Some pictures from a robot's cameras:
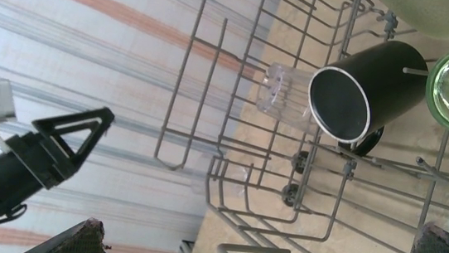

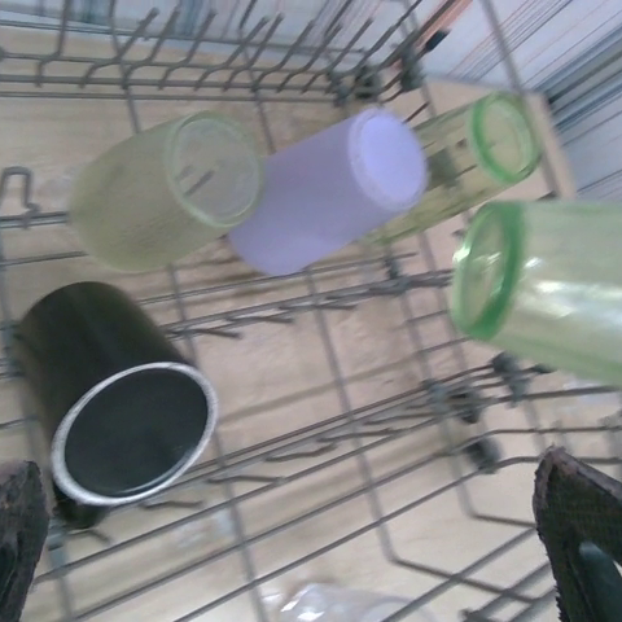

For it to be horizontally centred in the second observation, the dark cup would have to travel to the right.
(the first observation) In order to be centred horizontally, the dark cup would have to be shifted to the left.
